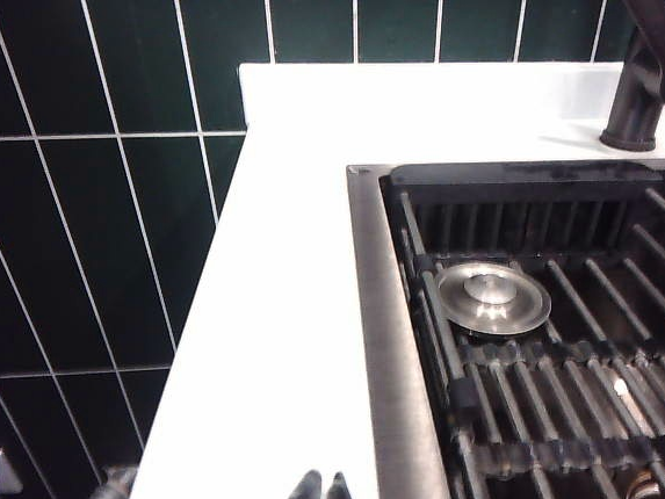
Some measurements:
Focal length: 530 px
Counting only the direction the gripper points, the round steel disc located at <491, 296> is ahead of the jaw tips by 9.9 in.
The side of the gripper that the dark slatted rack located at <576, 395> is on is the right.
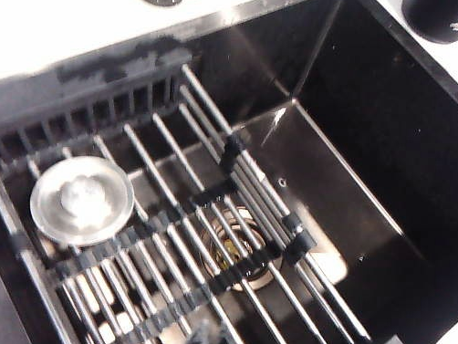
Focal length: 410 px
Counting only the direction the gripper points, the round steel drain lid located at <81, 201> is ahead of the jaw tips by 9.6 in.
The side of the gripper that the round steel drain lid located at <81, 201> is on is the left.
